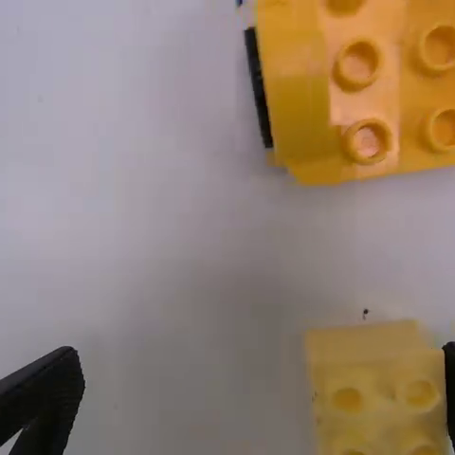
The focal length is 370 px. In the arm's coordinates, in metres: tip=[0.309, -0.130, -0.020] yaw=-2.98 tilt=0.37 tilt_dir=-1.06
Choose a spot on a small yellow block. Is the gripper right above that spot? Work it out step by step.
Small yellow block: pixel (378, 364)
Where the gripper would land: (265, 345)
Gap right in the picture ≈ 0.028 m
Gap up in the picture ≈ 0.006 m (measured in the arm's xy plane; from this camera angle, the point appears below the landing spot)
Picture right, in the arm's axes = (cos(yaw), sin(yaw)) = (cos(-2.98), sin(-2.98)) = (-0.987, -0.161)
Picture up, in the arm's axes = (-sin(yaw), cos(yaw)) = (0.161, -0.987)
Move = gap right × picture right + gap up × picture up = 0.028 × (-0.987, -0.161) + 0.006 × (0.161, -0.987) = (-0.027, -0.010) m
Goal = tip + move = (0.309, -0.130) + (-0.027, -0.010) = (0.282, -0.140) m
Length of the move = √((-0.027)² + (-0.010)²) = 0.029 m
Lined up (within 0.02 m)? 0.029 ≥ 0.02, so no
